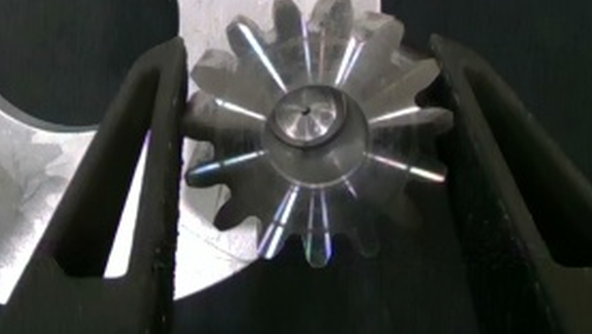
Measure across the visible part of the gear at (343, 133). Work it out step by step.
True size ≈ 3.6 cm
Opposite edges: (189, 112), (428, 146)
Size in the image = sqrt((428 - 189)^2 + (146 - 112)^2) = 241 px
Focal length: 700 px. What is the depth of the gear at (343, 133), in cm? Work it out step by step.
Depth = focal length * true size / size in the image = 700 * 3.6 / 241 = 10.5 cm
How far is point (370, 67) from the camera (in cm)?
10.3
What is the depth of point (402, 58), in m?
0.105
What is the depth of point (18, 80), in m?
0.161
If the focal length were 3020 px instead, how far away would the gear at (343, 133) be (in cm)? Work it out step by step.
Depth = focal length * true size / size in the image = 3020 * 3.6 / 241 = 45.1 cm
